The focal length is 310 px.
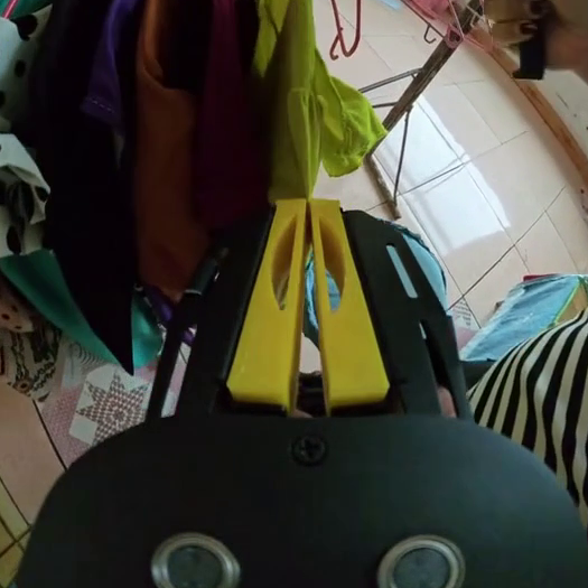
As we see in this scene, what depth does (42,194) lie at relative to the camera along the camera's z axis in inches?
7.82

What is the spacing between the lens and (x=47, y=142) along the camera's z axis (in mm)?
184

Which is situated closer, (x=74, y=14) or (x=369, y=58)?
(x=74, y=14)

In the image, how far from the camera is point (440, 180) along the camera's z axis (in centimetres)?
183.7

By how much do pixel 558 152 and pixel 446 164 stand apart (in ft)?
5.530

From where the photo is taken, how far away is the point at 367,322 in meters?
0.081

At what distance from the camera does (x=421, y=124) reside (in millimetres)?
1900

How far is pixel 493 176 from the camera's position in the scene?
6.404 ft

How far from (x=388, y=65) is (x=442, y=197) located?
45.76 inches

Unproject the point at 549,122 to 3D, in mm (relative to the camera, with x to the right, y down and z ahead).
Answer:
(2671, -1587, 2242)

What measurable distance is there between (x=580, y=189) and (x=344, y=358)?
3674 mm

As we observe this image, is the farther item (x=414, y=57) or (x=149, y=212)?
(x=414, y=57)

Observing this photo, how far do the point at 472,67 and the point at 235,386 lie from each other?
11.477ft

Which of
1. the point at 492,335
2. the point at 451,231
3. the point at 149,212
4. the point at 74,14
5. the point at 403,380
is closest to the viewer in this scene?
the point at 403,380

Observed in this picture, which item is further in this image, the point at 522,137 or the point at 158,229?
the point at 522,137

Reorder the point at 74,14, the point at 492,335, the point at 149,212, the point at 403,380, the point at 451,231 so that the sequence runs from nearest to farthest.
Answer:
the point at 403,380 → the point at 74,14 → the point at 149,212 → the point at 492,335 → the point at 451,231

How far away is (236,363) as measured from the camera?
0.075m

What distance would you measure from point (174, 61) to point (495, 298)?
2.055m

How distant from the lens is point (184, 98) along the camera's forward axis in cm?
23.6

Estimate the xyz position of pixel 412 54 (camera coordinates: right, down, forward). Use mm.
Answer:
(1020, -1967, 2006)

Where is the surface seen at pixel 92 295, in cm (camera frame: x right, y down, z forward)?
(-21.9, 1.2, 31.0)

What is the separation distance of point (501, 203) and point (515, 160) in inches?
22.05

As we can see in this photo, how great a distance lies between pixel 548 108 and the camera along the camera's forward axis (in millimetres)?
2160
